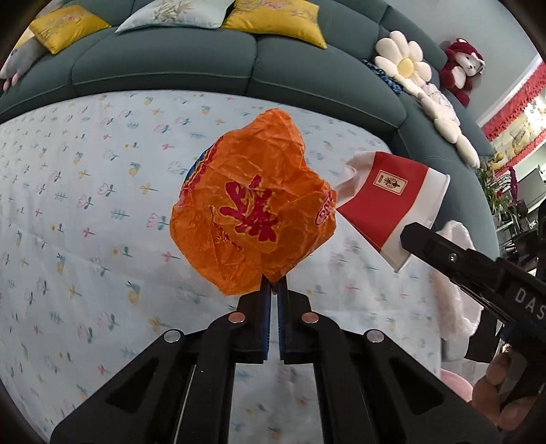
Q: What's the depth of point column 317, row 130 in this frame?
A: 31.9 centimeters
Q: Compared with point column 171, row 339, is point column 121, row 162 farther from the camera? (yes/no)
A: yes
Q: Find the distance between point column 151, row 113 and the camera.
A: 23.5 centimeters
Q: Point column 162, row 202: less than 9.7 centimeters from camera? (yes/no)
A: no
Q: What's the distance from my viewpoint to point column 176, row 98?
A: 26.0 centimeters
Q: How distant is point column 162, row 202 from point column 121, row 162?
A: 8.3 centimeters
Q: Estimate the distance from the camera to point column 362, row 207.
A: 14.6 centimeters
